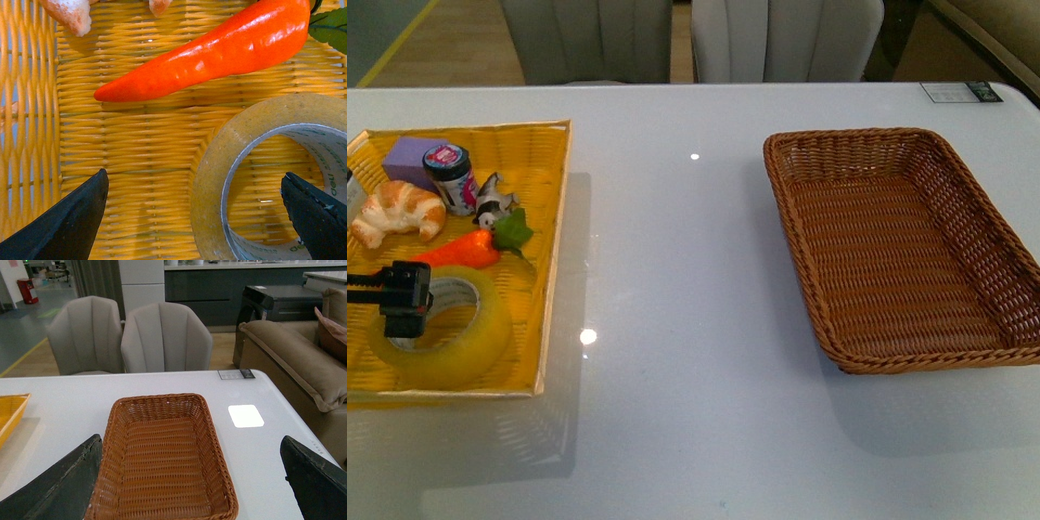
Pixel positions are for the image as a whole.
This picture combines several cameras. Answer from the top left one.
Query: How far is it from the fingertips to the tape near column 212, row 172? Report lengths in cm.
Result: 1.0 centimeters
